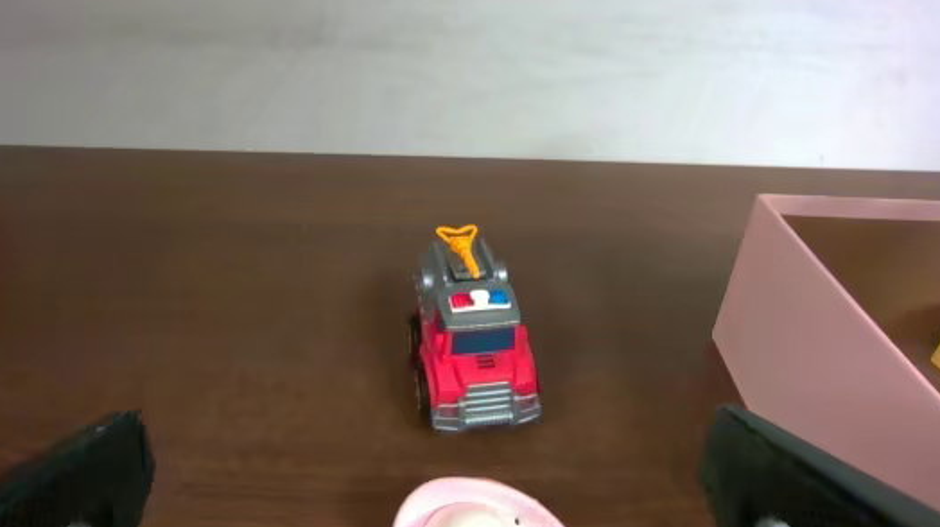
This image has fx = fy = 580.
[INFO] the hat alignment move from the gripper axis: right by 1.6 centimeters; down by 11.7 centimeters
[INFO] the red fire truck L-R distance from jaws: right by 2.1 centimeters
[INFO] the hat forward separation from the fingertips along the tool axis: 7.9 centimeters
[INFO] gripper advance to level with the red fire truck: 17.0 centimeters
